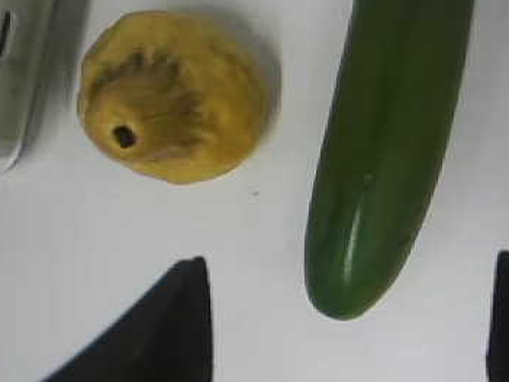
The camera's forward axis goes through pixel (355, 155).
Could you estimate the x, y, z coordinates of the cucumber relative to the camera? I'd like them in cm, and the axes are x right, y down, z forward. (1.3, -2.3, 26.3)
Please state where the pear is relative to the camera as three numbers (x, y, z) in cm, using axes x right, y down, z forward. (-6.4, -2.1, 25.1)
